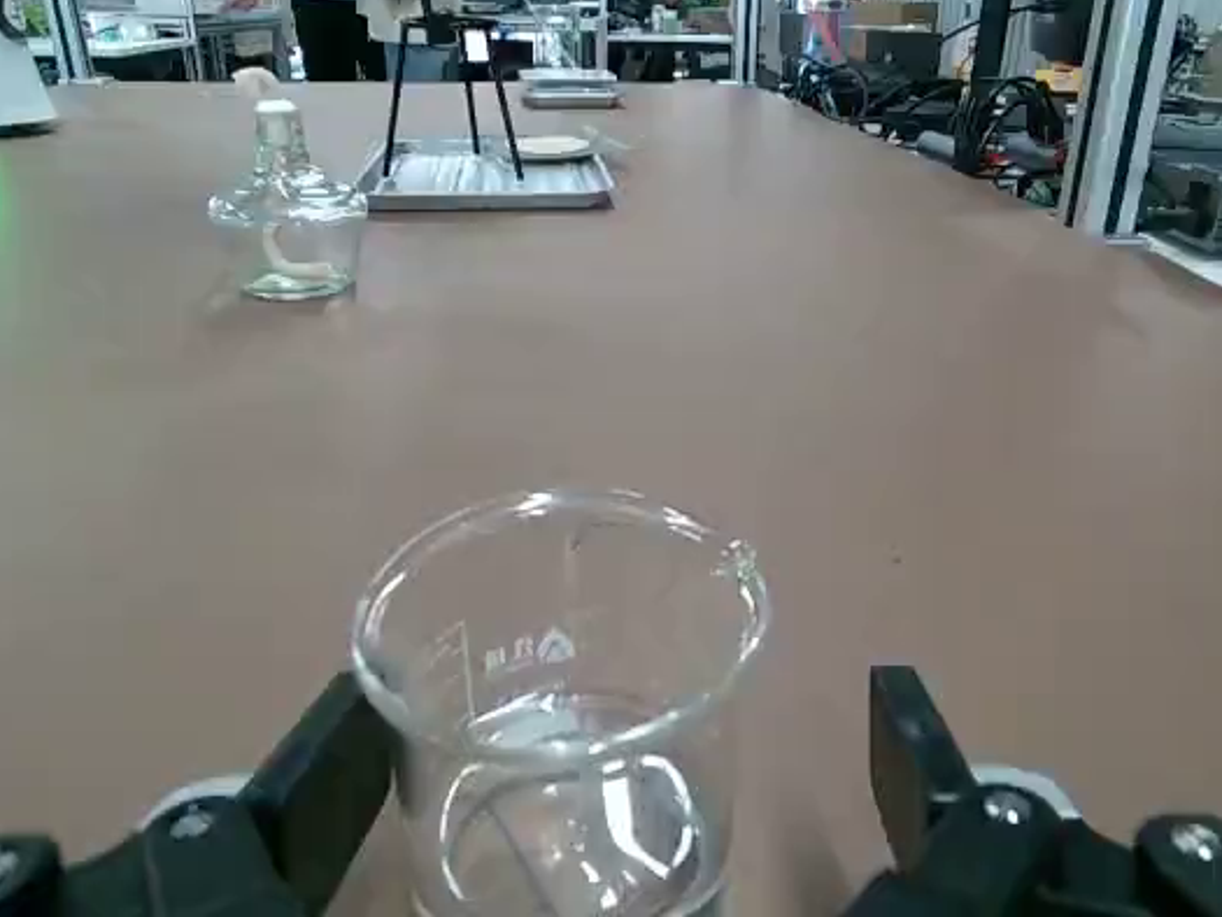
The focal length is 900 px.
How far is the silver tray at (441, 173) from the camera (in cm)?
72.9
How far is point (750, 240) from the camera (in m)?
0.61
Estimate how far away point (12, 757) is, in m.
0.19
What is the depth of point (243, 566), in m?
0.25
